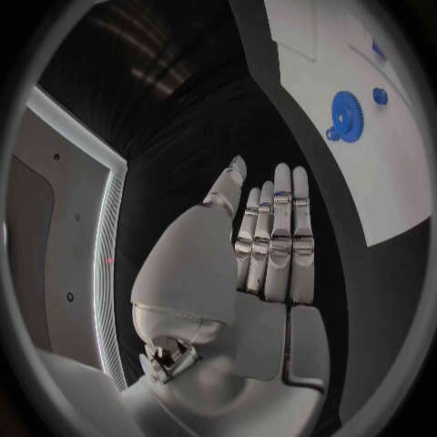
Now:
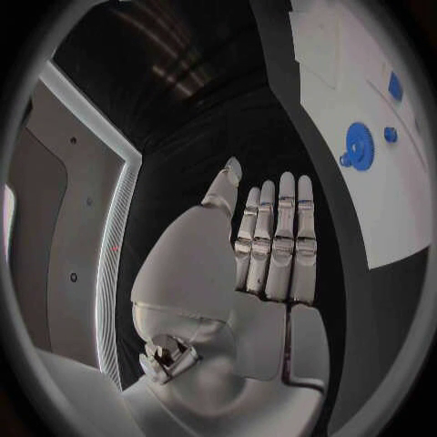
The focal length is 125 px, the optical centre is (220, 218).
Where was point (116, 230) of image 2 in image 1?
[108, 241]
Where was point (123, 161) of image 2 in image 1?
[108, 170]
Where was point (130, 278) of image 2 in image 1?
[125, 285]
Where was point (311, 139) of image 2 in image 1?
[296, 121]
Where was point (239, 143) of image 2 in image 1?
[223, 135]
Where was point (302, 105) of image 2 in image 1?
[283, 86]
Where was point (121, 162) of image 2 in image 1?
[106, 171]
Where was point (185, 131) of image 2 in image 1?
[168, 131]
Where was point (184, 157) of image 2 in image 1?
[169, 158]
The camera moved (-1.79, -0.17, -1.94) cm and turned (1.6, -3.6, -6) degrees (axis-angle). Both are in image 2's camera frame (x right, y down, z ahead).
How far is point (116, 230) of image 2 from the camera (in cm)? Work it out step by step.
In image 1: (108, 241)
Lens distortion: too large to triangulate
Estimated depth ≈ 124.6 cm
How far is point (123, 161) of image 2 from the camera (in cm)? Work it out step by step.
In image 1: (108, 170)
Lens distortion: too large to triangulate
Estimated depth ≈ 132.8 cm
